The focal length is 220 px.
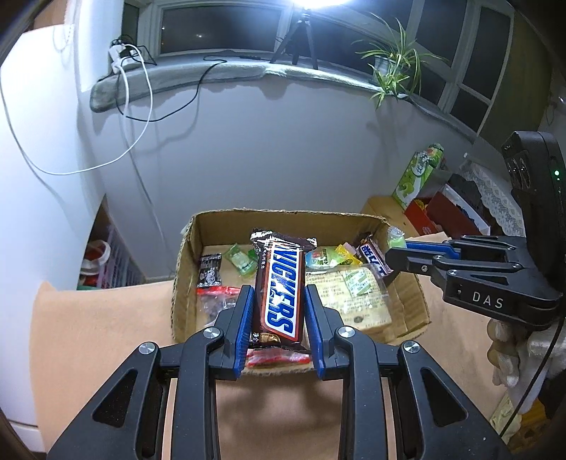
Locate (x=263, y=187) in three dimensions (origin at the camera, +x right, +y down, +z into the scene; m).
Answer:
(-0.047, -0.146, 0.663)

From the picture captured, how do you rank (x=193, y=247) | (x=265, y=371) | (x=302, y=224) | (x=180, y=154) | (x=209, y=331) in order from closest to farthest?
(x=209, y=331)
(x=265, y=371)
(x=193, y=247)
(x=302, y=224)
(x=180, y=154)

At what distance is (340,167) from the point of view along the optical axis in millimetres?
680

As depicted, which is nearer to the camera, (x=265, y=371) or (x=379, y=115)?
(x=265, y=371)

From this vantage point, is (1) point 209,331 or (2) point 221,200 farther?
(2) point 221,200

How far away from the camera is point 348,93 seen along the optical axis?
476 millimetres

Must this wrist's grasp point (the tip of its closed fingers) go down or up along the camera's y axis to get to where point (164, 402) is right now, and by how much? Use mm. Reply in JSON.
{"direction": "down", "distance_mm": 26}

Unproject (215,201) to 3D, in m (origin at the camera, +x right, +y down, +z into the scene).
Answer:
(-0.197, -0.104, 0.649)

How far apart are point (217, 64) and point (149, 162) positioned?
0.303 m

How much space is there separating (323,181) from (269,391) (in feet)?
2.141

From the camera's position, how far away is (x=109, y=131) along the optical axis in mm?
367

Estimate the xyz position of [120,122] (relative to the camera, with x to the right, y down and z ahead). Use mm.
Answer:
(-379, -267, 364)

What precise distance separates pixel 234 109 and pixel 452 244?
502 mm

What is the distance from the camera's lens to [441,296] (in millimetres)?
278

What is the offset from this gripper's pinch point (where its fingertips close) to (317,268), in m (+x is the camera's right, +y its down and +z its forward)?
(0.045, 0.004, 0.120)

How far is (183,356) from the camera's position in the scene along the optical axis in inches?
2.42

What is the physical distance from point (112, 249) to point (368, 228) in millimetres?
714

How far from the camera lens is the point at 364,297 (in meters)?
0.219

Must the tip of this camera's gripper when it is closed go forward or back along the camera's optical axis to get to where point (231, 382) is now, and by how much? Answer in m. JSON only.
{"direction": "forward", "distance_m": 0.046}

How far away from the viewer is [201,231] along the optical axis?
0.818 feet

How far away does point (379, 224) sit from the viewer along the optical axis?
0.280m

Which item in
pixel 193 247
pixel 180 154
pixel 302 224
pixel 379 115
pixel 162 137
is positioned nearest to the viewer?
pixel 193 247

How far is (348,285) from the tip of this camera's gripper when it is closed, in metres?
0.124

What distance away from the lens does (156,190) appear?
0.551 meters

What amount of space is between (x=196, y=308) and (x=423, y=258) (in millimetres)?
218

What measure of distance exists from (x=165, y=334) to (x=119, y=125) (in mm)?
486

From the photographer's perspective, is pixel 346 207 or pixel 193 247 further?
pixel 346 207
